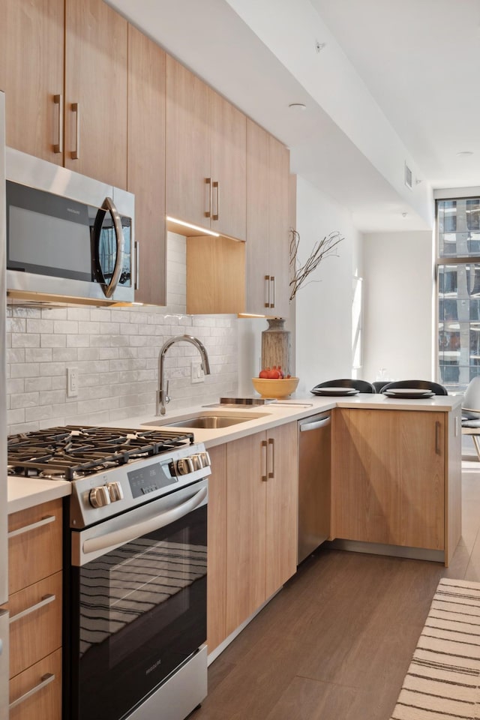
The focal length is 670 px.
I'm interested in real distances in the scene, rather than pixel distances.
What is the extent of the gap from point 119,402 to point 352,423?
4.95ft

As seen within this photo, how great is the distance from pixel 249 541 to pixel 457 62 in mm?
3357

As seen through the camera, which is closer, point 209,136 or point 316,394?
point 209,136

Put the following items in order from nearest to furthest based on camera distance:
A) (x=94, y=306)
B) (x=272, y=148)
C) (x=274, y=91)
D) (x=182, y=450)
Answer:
(x=182, y=450) → (x=94, y=306) → (x=274, y=91) → (x=272, y=148)

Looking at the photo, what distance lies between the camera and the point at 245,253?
341cm

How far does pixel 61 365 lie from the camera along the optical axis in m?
2.54

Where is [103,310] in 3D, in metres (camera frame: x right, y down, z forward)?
(-0.58, -0.21, 2.81)

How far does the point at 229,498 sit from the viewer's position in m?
2.56

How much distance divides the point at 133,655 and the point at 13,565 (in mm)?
542

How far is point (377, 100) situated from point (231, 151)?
7.10ft

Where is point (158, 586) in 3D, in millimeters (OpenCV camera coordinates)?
(-240, 666, 1967)

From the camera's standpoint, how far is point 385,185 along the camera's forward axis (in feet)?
17.7

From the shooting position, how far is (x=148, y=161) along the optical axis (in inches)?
99.6

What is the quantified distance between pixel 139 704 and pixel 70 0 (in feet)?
6.94

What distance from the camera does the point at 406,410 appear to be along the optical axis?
12.3 feet

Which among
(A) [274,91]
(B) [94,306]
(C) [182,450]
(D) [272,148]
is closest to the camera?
(C) [182,450]

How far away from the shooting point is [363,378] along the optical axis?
25.8 feet

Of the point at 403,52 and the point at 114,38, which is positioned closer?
the point at 114,38

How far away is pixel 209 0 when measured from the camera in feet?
7.71

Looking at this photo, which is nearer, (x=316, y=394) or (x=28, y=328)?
(x=28, y=328)

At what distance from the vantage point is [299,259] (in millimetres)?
5211

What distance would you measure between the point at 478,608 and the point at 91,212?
7.98ft

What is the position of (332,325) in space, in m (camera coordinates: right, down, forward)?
(0.85, -0.31, 6.14)
